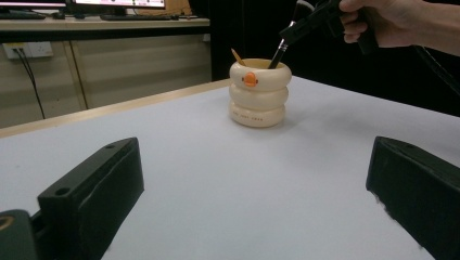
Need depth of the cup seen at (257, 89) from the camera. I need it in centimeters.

~36.2 centimeters

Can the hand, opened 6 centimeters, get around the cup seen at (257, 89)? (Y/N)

N

